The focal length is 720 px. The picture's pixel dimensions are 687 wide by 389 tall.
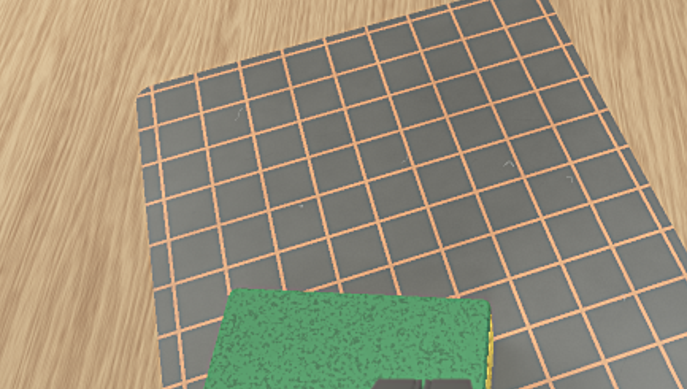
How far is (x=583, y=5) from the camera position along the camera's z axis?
41.8 centimetres

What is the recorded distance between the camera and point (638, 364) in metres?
0.298

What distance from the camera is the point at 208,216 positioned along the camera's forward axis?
389 millimetres

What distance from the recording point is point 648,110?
1.209 feet

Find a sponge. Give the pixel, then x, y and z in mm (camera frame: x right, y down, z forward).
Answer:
[330,359], at (-5, 65, 289)

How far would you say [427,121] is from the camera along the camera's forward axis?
0.393 meters

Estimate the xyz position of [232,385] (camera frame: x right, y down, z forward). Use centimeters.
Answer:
(-4.2, 7.5, 29.2)

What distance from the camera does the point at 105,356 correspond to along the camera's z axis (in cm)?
35.9

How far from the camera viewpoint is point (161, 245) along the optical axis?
385mm

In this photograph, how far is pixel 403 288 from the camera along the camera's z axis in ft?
1.124
